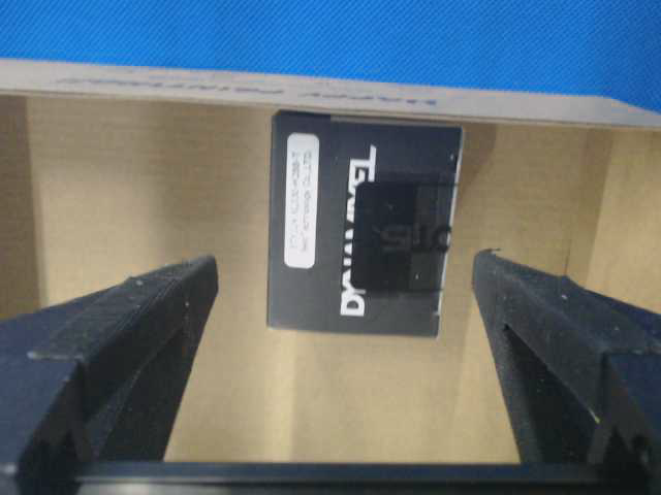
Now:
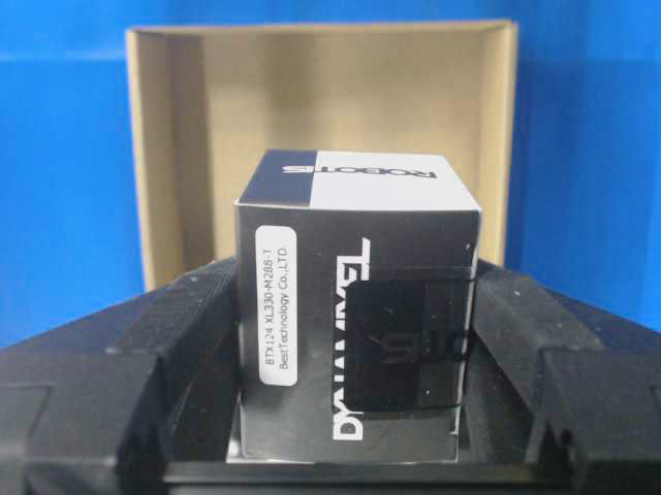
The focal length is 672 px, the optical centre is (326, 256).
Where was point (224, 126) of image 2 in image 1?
[63, 235]
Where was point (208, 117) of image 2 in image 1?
[29, 215]
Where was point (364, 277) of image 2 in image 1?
moved
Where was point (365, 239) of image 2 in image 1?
moved
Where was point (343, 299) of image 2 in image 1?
moved
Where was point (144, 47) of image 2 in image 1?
out of view
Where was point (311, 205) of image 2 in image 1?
moved
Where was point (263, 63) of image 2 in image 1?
[143, 120]
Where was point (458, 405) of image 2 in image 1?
moved
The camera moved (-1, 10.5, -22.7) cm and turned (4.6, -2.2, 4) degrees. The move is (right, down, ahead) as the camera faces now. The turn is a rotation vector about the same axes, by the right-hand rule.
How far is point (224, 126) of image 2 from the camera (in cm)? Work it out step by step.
Same point in image 1: (63, 235)
Lens distortion: small
Without the rotation = (63, 235) rotated by (-4.6, 2.2, -4) degrees = (93, 306)
Parallax in y = 306 - 126 = 180 px
Pixels from centre = 306 - 256 = 50 px
Depth = (focal length × move down - pixels from centre × move ahead) / parallax = (672 × 10.5 - 50 × (-22.7)) / 180 = (7056 - (-1135)) / 180 = 8191 / 180 = 45.5 cm
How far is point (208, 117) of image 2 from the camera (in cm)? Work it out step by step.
Same point in image 1: (29, 215)
Lens distortion: small
Without the rotation = (29, 215) rotated by (-4.6, 2.2, -4) degrees = (59, 289)
Parallax in y = 289 - 117 = 172 px
Pixels from centre = 289 - 256 = 33 px
Depth = (focal length × move down - pixels from centre × move ahead) / parallax = (672 × 10.5 - 33 × (-22.7)) / 172 = (7056 - (-749.1)) / 172 = 7805.1 / 172 = 45.4 cm
